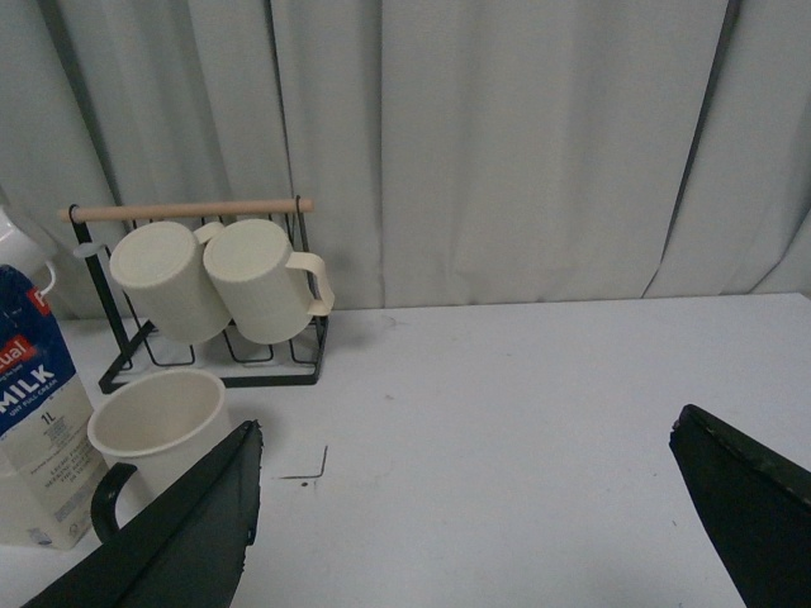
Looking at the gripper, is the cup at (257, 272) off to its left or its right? left
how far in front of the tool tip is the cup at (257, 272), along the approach approximately 30.6 cm
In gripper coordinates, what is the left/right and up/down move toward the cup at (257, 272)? 13.4 cm left, 11.5 cm down
